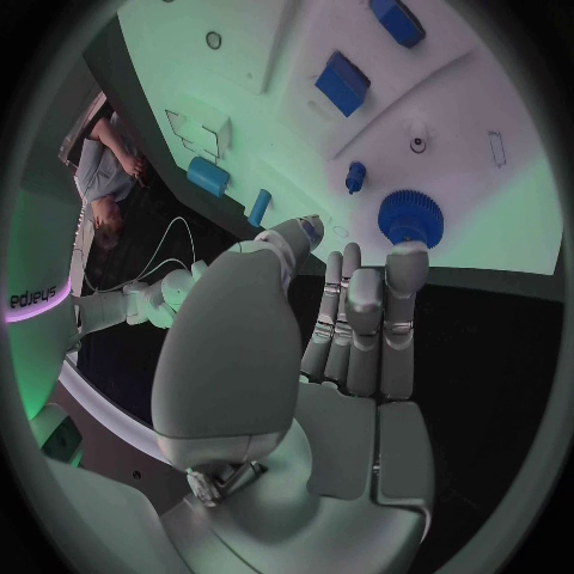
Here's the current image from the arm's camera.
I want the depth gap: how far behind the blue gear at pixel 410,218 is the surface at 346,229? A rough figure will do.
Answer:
0.10m
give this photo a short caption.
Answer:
a robot hand reaching for blue parts on a white surface.
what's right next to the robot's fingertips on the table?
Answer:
a blue gear
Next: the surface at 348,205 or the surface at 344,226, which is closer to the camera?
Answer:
the surface at 348,205
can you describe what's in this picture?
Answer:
a grey robot hand reaches toward a pale table with several blue parts on it, while a person shows up sideways in the background on the left.
